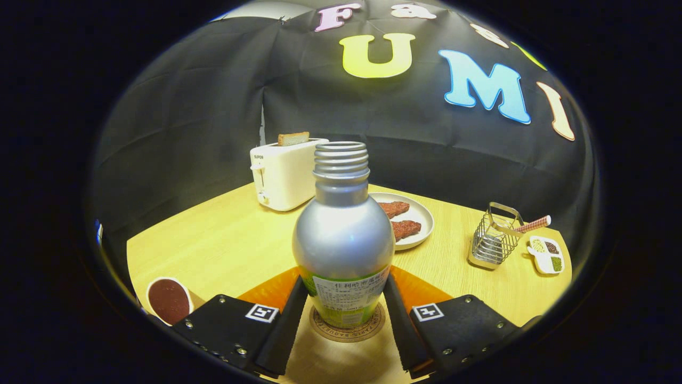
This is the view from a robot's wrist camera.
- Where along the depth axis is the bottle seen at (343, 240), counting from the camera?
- 81mm
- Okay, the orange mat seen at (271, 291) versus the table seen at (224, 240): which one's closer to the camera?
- The orange mat
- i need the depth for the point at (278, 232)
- 328mm
